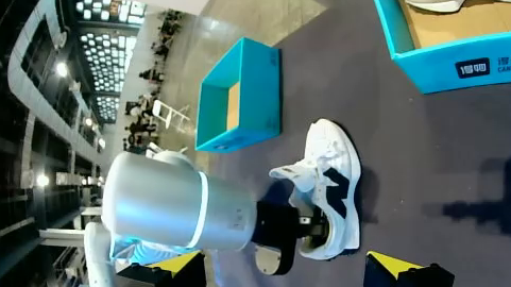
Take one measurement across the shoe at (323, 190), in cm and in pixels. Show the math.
Actual size ≈ 22.4 cm
Edge pixels: (306, 145), (346, 249)
Size in the image = √((346 - 306)² + (249 - 145)²) = 111 px
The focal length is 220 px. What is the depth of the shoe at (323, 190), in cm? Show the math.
Depth = focal length · actual size / size in the image = 220 · 22.4 / 111 = 44.4 cm
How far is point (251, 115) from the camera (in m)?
0.580
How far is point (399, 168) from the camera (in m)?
0.373
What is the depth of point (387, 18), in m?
0.245
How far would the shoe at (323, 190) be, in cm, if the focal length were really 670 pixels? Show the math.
Depth = focal length · actual size / size in the image = 670 · 22.4 / 111 = 135.2 cm
